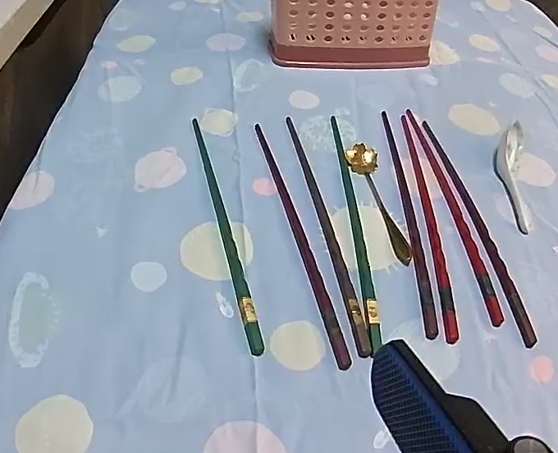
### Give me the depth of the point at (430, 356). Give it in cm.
30.4 centimeters.

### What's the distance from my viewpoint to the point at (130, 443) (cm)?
25.3 centimeters.

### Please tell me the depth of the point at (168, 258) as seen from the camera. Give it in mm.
344 millimeters.

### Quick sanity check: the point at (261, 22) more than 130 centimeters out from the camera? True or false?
False.

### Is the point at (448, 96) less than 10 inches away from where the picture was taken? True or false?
False.

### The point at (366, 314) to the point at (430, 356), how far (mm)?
51 millimeters.

